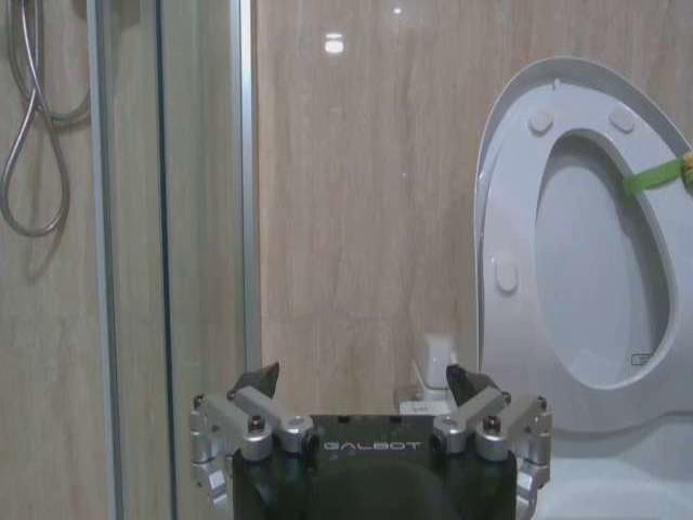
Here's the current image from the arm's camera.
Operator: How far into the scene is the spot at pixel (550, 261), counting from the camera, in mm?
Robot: about 581 mm
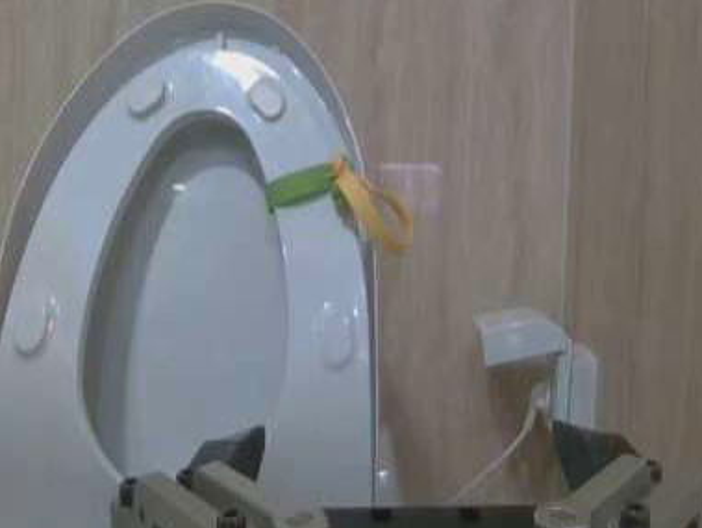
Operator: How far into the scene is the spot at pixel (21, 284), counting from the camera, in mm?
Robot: about 614 mm
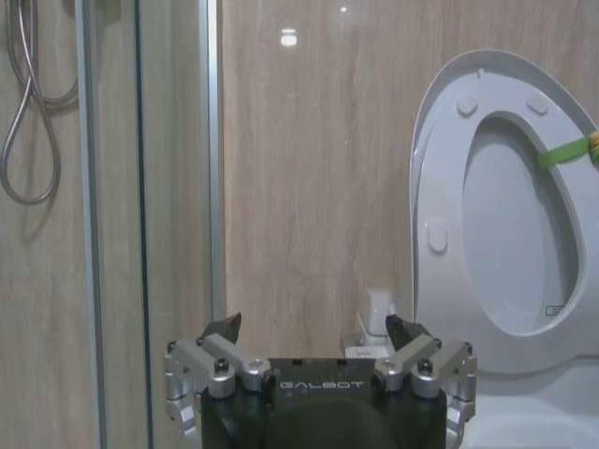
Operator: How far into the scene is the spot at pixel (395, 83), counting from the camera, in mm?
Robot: about 824 mm
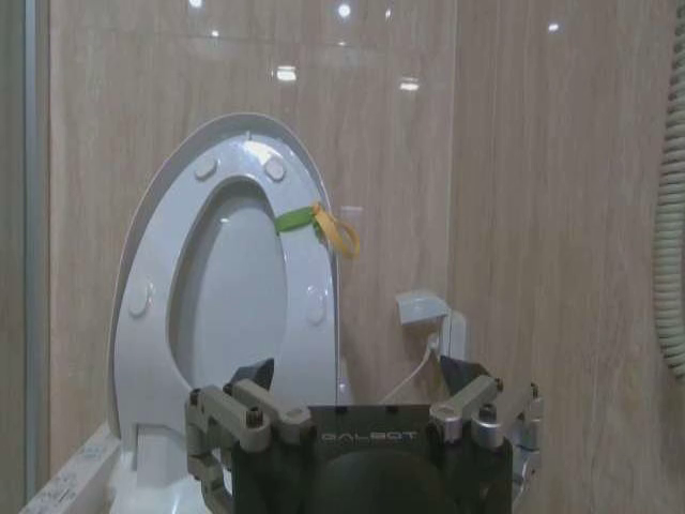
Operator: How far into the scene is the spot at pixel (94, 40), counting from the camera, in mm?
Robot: about 878 mm
